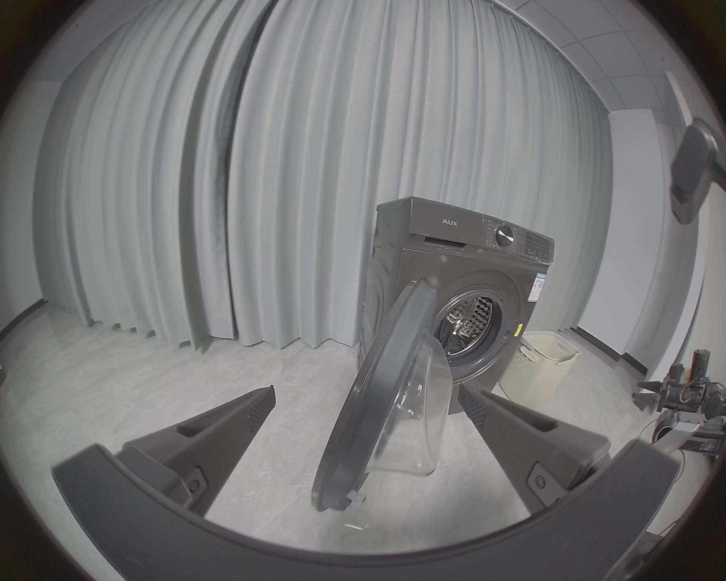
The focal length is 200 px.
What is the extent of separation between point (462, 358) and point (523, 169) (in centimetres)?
123.0

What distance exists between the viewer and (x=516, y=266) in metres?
0.52

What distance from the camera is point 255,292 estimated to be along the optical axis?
3.242ft

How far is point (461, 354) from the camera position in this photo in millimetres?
706

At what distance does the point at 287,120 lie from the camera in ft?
2.23

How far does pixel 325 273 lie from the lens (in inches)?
40.36

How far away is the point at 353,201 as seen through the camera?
0.90 metres

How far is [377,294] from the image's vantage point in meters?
0.68

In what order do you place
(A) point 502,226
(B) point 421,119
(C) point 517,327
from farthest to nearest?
(B) point 421,119
(C) point 517,327
(A) point 502,226

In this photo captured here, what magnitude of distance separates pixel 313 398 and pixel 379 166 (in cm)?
113.1

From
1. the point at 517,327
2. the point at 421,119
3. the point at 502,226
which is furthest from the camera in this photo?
the point at 421,119

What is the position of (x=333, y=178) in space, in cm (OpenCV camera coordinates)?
(-13.5, -53.2, 85.7)

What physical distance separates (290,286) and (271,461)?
2.641 feet

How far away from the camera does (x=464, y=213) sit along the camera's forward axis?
446mm

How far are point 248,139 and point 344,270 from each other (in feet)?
2.65

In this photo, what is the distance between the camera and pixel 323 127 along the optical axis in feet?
2.37

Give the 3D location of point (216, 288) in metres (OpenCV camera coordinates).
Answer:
(-0.775, -0.009, 0.899)

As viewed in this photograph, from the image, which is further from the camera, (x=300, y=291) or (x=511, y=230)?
(x=300, y=291)

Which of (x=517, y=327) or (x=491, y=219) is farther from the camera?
(x=517, y=327)

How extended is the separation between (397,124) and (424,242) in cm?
75.0

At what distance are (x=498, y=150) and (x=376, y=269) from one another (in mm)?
1066

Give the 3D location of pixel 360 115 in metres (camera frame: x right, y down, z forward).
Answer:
(-0.005, -0.827, 0.736)
